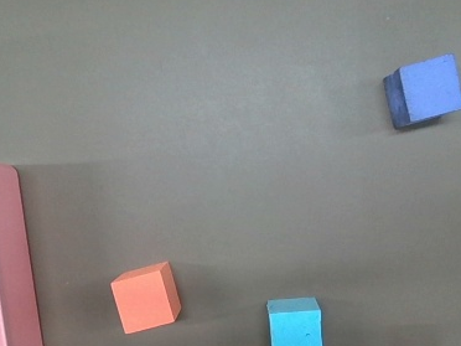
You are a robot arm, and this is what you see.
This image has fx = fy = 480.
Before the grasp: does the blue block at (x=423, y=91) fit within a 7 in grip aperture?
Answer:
yes
